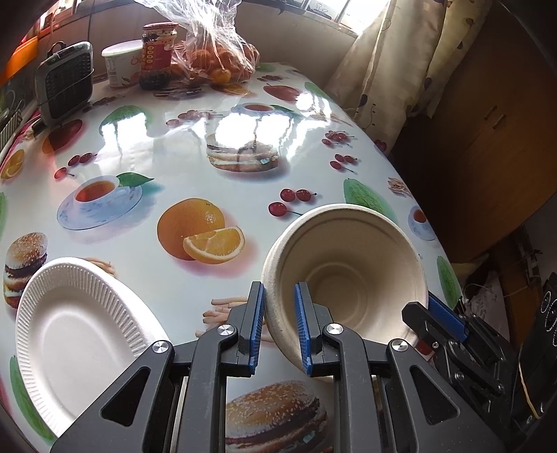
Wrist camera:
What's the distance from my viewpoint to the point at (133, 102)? 24.8 cm
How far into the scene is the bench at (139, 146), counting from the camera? 21.0 cm
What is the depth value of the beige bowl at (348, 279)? 18.1 cm
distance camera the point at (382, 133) 52.3 cm
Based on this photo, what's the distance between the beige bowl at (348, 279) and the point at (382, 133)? 53.7 cm
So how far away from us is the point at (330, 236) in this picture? 16.4 cm
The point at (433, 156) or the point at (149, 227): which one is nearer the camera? the point at (149, 227)
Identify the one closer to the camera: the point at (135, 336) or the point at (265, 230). the point at (135, 336)
